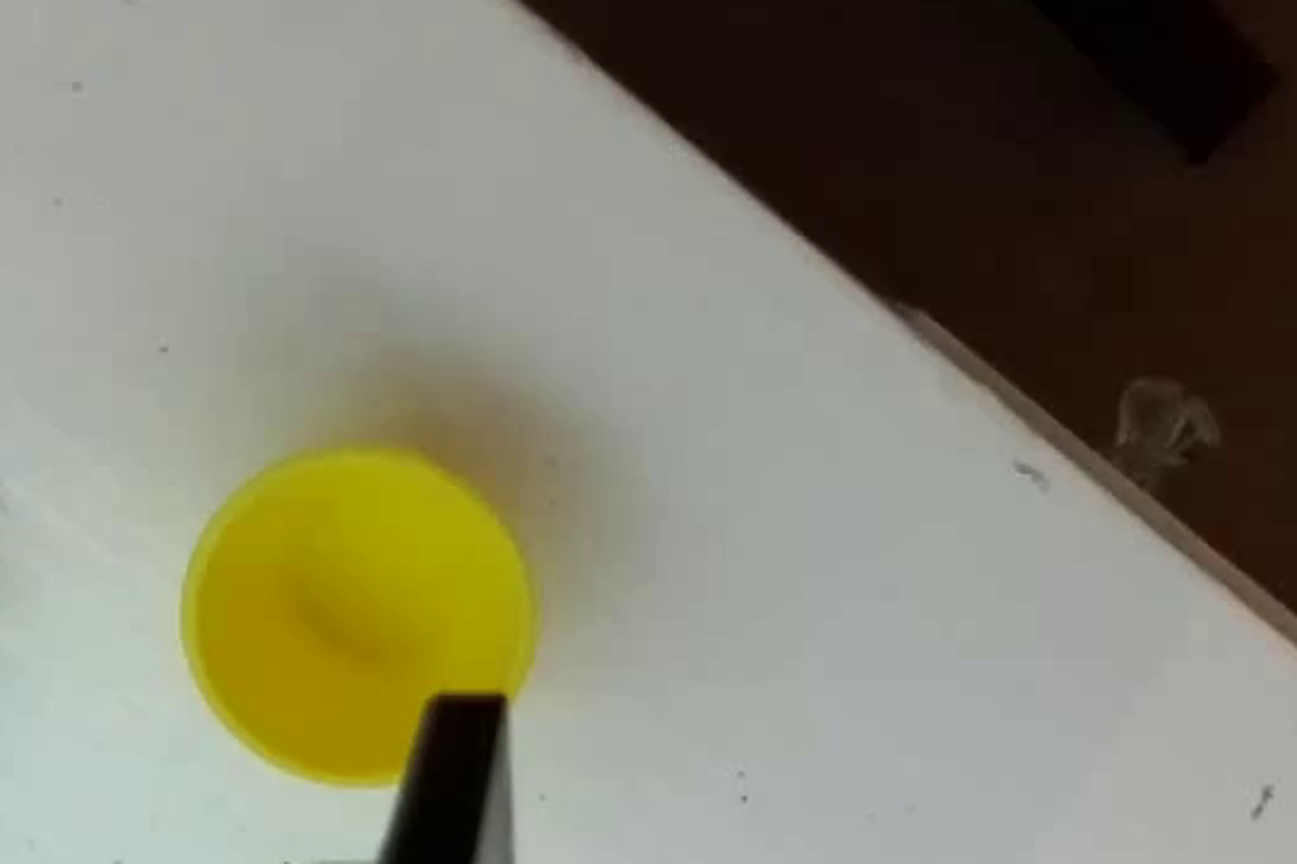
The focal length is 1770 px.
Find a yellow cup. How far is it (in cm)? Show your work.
Location: (354, 598)
Endpoints: (212, 709), (489, 509)
Apparent size = sqrt((489 - 212)^2 + (709 - 509)^2) = 342 px
Actual size ≈ 5.7 cm
Depth = focal length * actual size / apparent size = 1770 * 5.7 / 342 = 29.5 cm
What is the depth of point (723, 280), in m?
0.322
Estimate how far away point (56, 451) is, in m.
0.321
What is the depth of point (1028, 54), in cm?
102.3
